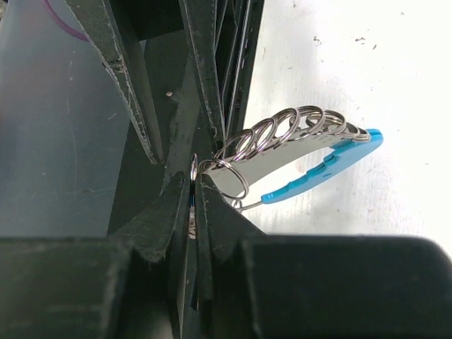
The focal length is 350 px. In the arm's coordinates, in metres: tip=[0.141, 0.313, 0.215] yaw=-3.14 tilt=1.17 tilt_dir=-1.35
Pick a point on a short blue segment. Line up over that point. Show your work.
Short blue segment: at (344, 150)
Spot straight below the gripper: (298, 207)
Gap right in the image ~ 0.058 m
Gap up in the image ~ 0.017 m
Image right, in the arm's axes = (cos(yaw), sin(yaw)) = (cos(-3.14), sin(-3.14)) = (-1.000, -0.002)
Image up, in the arm's axes = (-sin(yaw), cos(yaw)) = (0.002, -1.000)
Move = gap right * image right + gap up * image up = 0.058 * (-1.000, -0.002) + 0.017 * (0.002, -1.000) = (-0.058, -0.017) m
Target = tip + move = (0.141, 0.313) + (-0.058, -0.017) = (0.083, 0.296) m
Length of the move = sqrt((-0.058)**2 + (-0.017)**2) = 0.060 m
Already lined up (within 0.02 m)? 0.060 >= 0.02, so no
